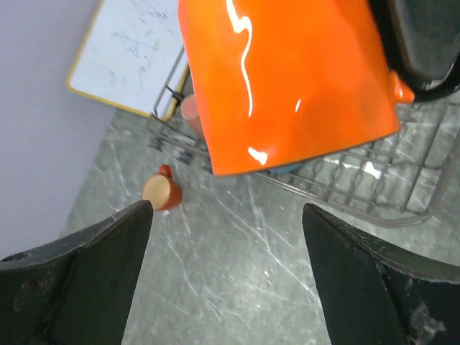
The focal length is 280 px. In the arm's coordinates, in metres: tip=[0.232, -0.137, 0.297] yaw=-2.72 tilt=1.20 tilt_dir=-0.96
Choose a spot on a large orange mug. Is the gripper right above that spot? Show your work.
Large orange mug: at (296, 84)
Where the gripper would land: (322, 241)
Offset right in the picture ~ 0.048 m (measured in the arm's xy plane; from this camera angle, the point appears left of the landing spot)
Offset up in the picture ~ 0.033 m
Picture right, in the arm's axes = (cos(yaw), sin(yaw)) = (cos(-2.72), sin(-2.72)) = (-0.912, -0.409)
Picture up, in the arm's axes = (-sin(yaw), cos(yaw)) = (0.409, -0.912)
Move = offset right * picture right + offset up * picture up = 0.048 * (-0.912, -0.409) + 0.033 * (0.409, -0.912) = (-0.030, -0.050) m
Target = tip + move = (0.232, -0.137) + (-0.030, -0.050) = (0.202, -0.187) m
Length of the move = sqrt((-0.030)**2 + (-0.050)**2) = 0.058 m
Lined up (within 0.02 m)? 0.058 >= 0.02, so no
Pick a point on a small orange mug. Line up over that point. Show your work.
Small orange mug: at (162, 190)
Where the gripper would land: (322, 241)
Offset right in the picture ~ -0.251 m
Offset up in the picture ~ 0.086 m
Picture right, in the arm's axes = (cos(yaw), sin(yaw)) = (cos(-2.72), sin(-2.72)) = (-0.912, -0.409)
Picture up, in the arm's axes = (-sin(yaw), cos(yaw)) = (0.409, -0.912)
Move = offset right * picture right + offset up * picture up = -0.251 * (-0.912, -0.409) + 0.086 * (0.409, -0.912) = (0.264, 0.024) m
Target = tip + move = (0.232, -0.137) + (0.264, 0.024) = (0.496, -0.113) m
Length of the move = sqrt(0.264**2 + 0.024**2) = 0.265 m
Lined up before the move (within 0.02 m)? 0.265 >= 0.02, so no
